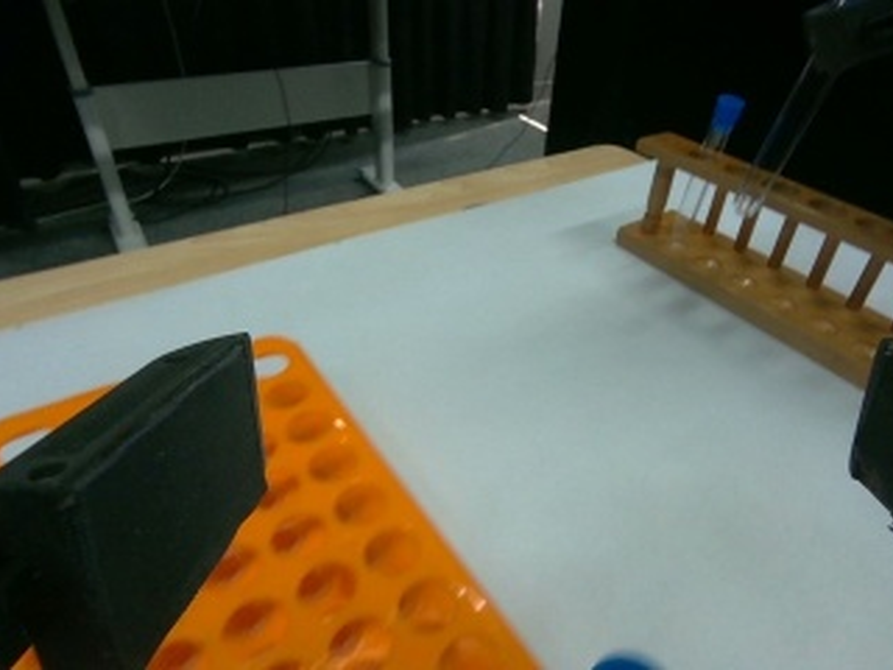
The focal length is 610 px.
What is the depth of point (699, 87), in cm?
114.7
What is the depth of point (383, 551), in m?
0.202
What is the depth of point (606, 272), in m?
0.446
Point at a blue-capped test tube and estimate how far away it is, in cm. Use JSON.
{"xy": [726, 110], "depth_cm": 38.0}
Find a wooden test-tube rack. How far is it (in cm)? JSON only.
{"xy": [821, 319], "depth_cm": 39.1}
